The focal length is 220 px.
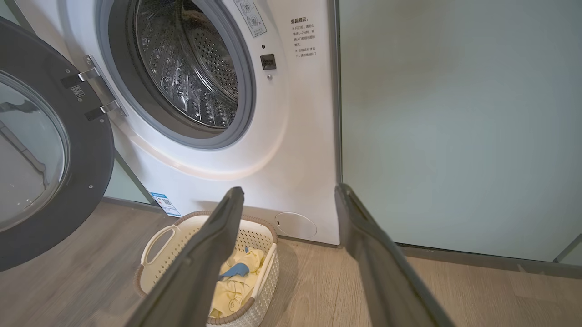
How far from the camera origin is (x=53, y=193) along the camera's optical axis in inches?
16.73

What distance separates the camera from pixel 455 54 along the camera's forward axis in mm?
261

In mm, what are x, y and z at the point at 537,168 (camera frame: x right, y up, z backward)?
(364, -7, -314)

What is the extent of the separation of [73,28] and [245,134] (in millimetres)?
391

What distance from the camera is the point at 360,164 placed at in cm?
40.0

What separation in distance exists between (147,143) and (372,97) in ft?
1.789

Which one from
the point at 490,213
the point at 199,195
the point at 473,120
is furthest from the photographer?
the point at 199,195

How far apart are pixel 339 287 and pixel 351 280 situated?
34 millimetres

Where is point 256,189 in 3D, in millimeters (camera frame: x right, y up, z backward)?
(-80, -62, -530)

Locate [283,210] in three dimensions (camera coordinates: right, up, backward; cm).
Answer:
(-1.8, -11.7, -55.3)

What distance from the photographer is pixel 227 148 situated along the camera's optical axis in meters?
0.499

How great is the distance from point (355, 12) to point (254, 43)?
15.0 centimetres

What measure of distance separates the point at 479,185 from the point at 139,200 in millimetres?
939

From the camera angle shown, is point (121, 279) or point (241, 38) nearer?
point (241, 38)

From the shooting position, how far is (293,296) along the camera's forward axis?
529 millimetres

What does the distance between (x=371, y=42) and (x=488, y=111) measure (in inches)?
7.12

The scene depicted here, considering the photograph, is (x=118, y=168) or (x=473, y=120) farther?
(x=118, y=168)

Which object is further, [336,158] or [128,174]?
[128,174]

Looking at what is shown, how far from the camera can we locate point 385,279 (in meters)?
0.066

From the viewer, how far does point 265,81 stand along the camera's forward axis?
0.367 metres

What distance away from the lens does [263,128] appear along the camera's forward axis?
430 millimetres

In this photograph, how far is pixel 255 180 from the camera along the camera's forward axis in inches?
20.11

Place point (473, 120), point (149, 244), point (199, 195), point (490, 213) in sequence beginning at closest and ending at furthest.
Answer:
point (473, 120), point (490, 213), point (149, 244), point (199, 195)
